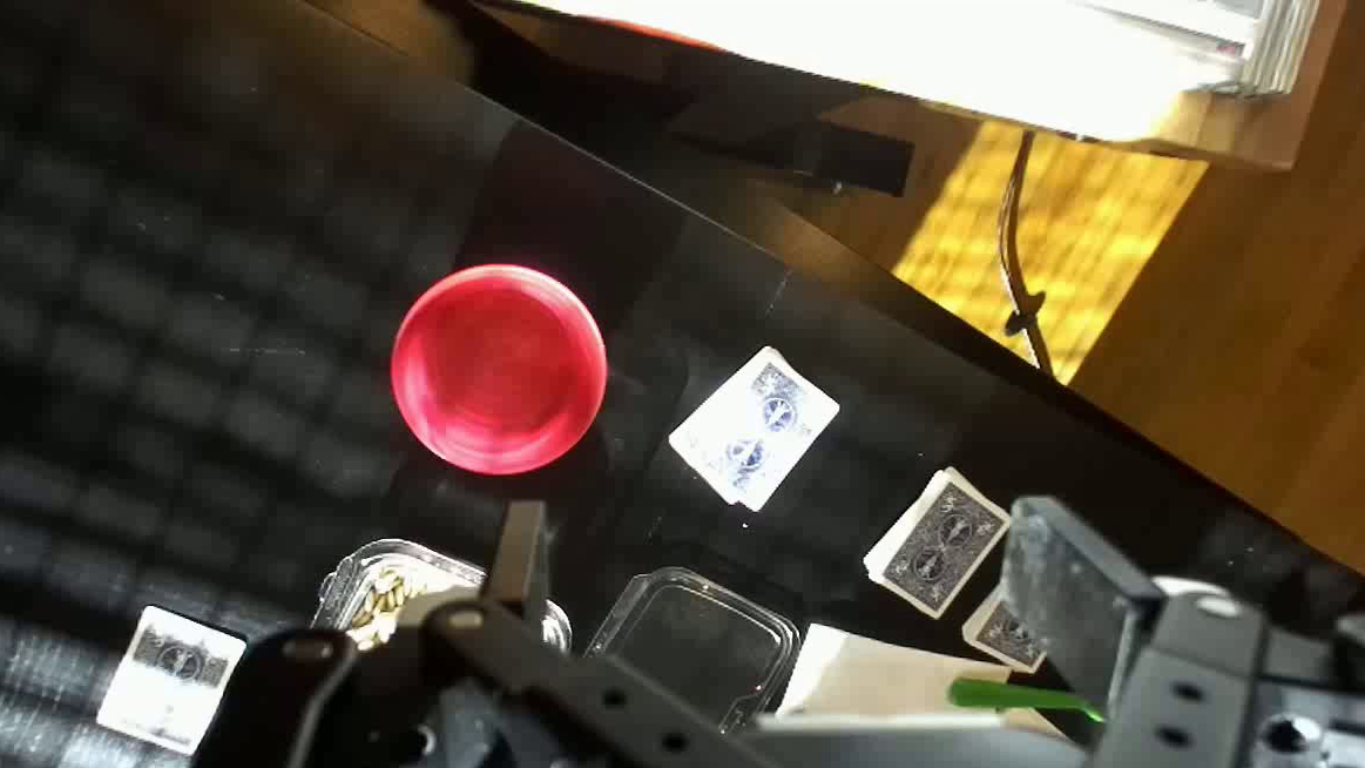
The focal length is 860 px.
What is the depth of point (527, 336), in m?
0.53
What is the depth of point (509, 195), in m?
0.52
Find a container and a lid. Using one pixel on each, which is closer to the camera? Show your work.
Container: at (398, 547), depth ≈ 52.1 cm
Lid: at (697, 641), depth ≈ 59.6 cm
Depths: 52.1 < 59.6
Answer: container
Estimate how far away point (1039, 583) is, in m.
0.15
